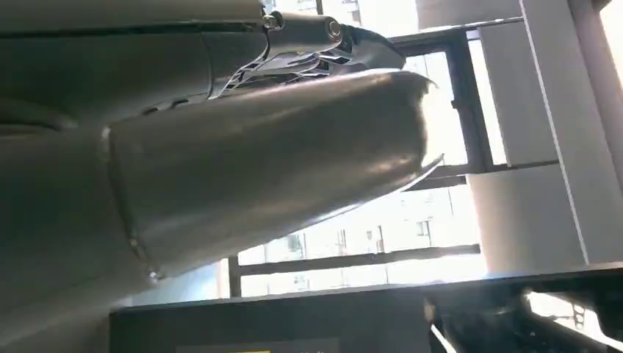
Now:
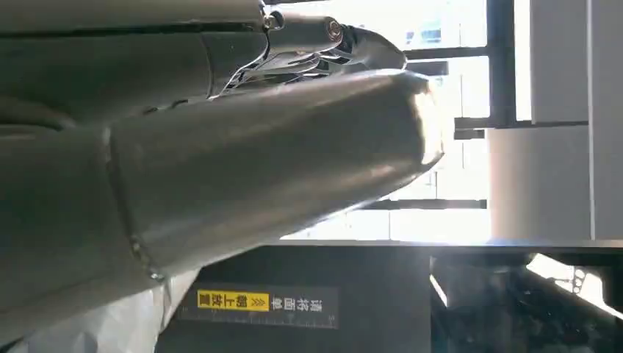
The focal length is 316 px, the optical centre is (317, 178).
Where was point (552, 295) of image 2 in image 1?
[555, 334]
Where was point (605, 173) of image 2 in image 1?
[585, 208]
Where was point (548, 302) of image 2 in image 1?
[550, 338]
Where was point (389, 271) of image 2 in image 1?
[390, 321]
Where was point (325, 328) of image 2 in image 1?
out of view
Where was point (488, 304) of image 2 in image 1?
[492, 345]
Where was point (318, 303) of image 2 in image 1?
out of view
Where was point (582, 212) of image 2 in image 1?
[573, 248]
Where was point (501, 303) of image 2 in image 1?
[504, 343]
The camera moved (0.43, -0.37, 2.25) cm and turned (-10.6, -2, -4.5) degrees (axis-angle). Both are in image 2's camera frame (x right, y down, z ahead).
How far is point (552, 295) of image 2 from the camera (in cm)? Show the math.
Same point in image 1: (555, 334)
Lens distortion: small
Corrected for the turn = (555, 334) rotated by (10.6, 2, 4.5) degrees = (544, 287)
Parallax in x = 544 − 552 = -8 px, too small to triangulate
Estimated depth ≈ 32.5 cm
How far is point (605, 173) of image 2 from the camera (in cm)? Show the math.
Same point in image 1: (585, 208)
Lens distortion: small
Corrected for the turn = (585, 208) rotated by (10.6, 2, 4.5) degrees = (602, 171)
Parallax in x = 602 − 605 = -3 px, too small to triangulate
Estimated depth ≈ 158.3 cm
